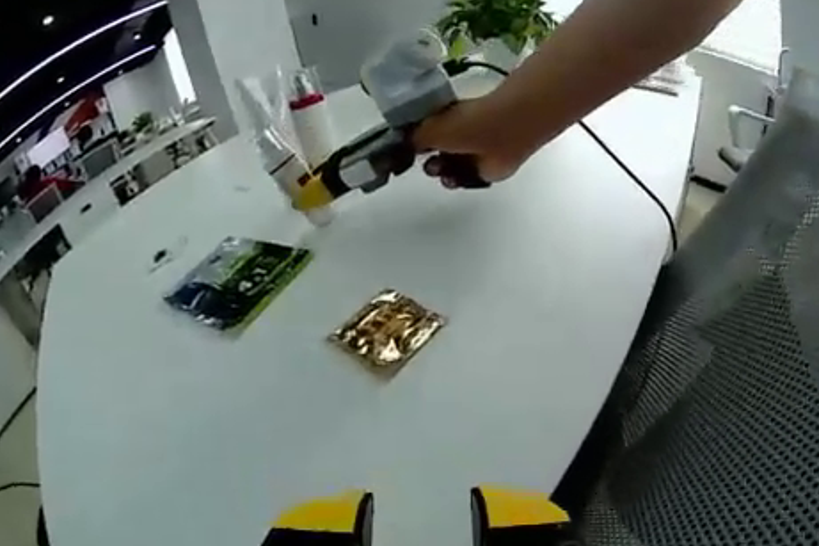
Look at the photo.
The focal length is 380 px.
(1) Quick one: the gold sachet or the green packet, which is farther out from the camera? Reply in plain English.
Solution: I'd go with the green packet.
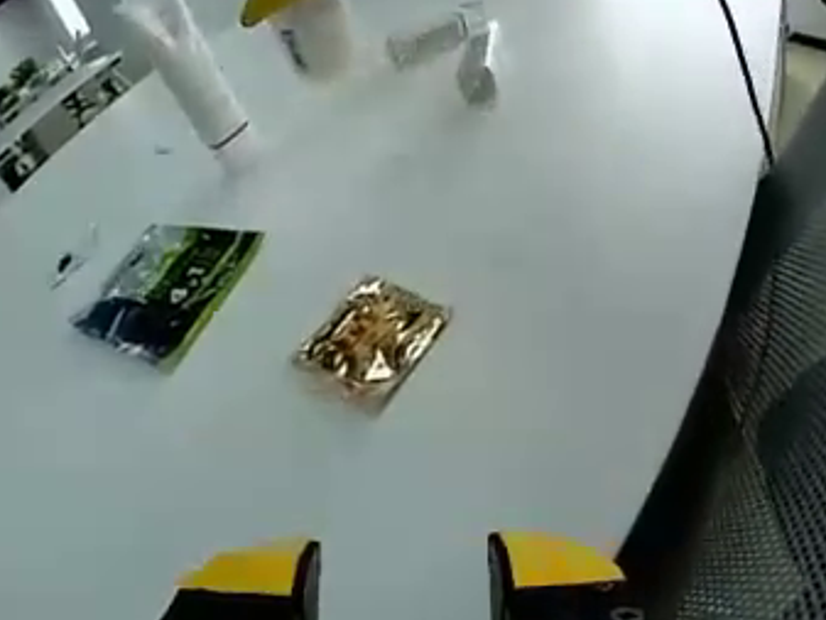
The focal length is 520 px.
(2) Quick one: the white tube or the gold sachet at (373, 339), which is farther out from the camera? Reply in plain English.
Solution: I'd go with the white tube.
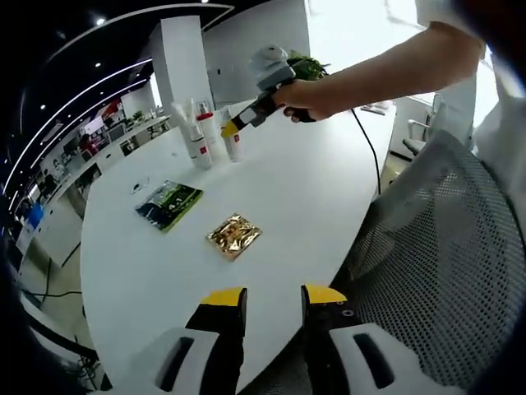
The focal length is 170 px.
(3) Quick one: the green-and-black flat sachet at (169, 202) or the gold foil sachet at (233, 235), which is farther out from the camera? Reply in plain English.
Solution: I'd go with the green-and-black flat sachet.
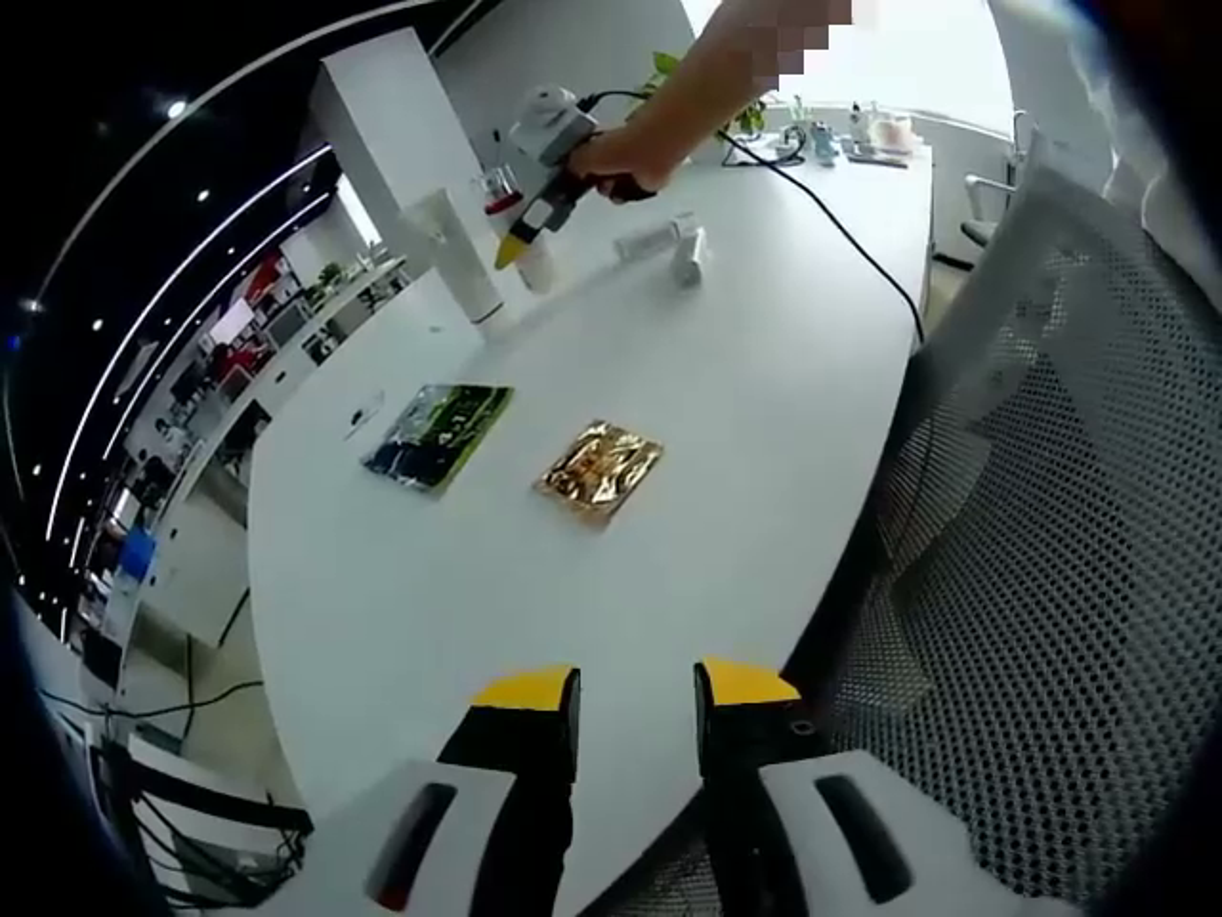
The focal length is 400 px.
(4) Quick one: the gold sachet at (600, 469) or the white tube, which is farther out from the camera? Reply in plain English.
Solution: I'd go with the white tube.
